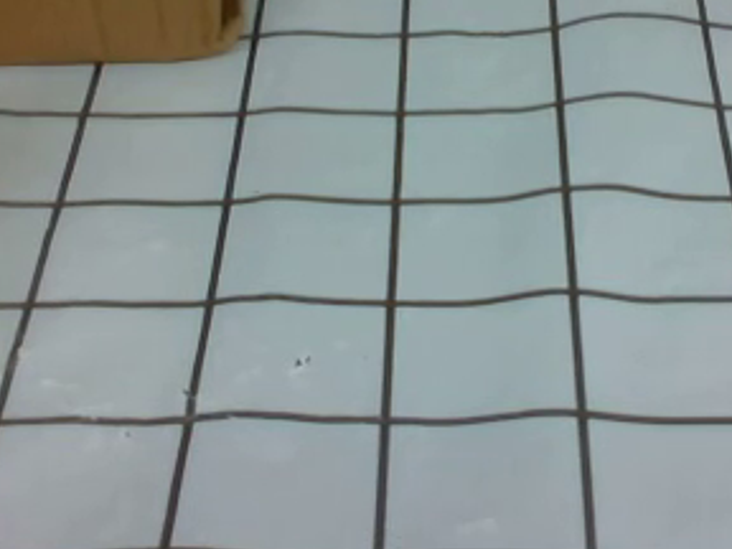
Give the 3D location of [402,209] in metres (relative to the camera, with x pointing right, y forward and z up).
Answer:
(0.010, 0.430, 0.018)

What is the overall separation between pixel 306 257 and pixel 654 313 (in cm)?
9.4

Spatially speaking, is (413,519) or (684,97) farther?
(684,97)

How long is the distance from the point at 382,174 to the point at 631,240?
0.244 feet

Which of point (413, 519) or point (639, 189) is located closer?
point (413, 519)

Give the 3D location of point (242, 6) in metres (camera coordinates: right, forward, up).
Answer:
(-0.039, 0.487, 0.085)

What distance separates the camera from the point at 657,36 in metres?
0.484

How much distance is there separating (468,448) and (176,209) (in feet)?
0.384

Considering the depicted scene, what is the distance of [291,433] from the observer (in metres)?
0.375

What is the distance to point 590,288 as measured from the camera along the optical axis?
40.6 cm

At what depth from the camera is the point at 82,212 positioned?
17.06 inches

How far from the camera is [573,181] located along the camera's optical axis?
437 millimetres

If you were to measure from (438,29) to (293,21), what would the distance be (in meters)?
0.047

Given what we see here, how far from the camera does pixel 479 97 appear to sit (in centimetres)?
46.5

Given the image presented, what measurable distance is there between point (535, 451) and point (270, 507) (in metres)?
0.064

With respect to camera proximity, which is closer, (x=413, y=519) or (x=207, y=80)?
(x=413, y=519)

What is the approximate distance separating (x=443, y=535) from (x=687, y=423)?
67mm

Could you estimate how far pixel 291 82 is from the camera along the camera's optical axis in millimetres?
473

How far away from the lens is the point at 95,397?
385 mm

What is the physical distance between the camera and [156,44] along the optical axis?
47.7cm

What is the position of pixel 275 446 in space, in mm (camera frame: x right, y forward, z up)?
(-22, 372, -41)
